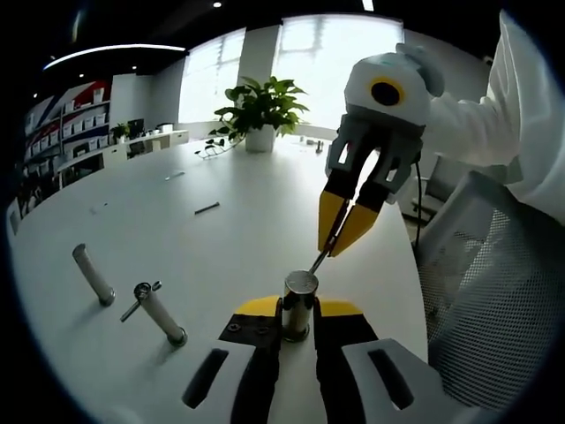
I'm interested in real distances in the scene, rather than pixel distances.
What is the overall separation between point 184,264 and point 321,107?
8.176 ft

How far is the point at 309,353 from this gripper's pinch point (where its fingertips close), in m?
0.049

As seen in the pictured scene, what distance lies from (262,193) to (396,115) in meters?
0.301

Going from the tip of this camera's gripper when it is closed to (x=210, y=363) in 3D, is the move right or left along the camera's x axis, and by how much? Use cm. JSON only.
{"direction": "left", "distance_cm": 3.3}

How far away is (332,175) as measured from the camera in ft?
0.499

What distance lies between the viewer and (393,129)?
0.459ft

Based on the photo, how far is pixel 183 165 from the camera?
20.97 inches

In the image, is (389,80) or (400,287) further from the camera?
(400,287)

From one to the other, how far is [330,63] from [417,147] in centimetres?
258.6

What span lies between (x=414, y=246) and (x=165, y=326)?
1.152 ft

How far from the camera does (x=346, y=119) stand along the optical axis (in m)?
0.156

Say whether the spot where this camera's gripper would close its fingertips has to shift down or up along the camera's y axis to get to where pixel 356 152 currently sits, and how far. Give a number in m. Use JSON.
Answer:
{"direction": "up", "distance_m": 0.114}

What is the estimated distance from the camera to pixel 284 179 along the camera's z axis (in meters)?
0.476

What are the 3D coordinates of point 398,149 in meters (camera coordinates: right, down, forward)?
(0.091, -0.058, 0.139)

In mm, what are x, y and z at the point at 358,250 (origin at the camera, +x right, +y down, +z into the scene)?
(88, 47, 244)

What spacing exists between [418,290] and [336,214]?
6.03 inches

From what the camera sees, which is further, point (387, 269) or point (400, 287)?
point (387, 269)

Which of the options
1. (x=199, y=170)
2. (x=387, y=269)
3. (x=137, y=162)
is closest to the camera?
(x=387, y=269)

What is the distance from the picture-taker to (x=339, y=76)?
73.33 inches

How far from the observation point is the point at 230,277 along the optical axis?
179 mm

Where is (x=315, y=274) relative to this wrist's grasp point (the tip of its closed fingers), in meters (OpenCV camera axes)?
(0.020, 0.005, 0.083)

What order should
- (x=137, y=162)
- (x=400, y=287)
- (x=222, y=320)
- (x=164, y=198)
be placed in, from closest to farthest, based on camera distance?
(x=222, y=320) < (x=400, y=287) < (x=164, y=198) < (x=137, y=162)

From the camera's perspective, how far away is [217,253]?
20.7cm

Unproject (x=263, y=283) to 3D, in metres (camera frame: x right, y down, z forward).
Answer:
(-0.031, 0.068, 0.180)

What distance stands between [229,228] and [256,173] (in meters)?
0.275

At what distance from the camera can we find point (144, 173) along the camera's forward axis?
449 millimetres
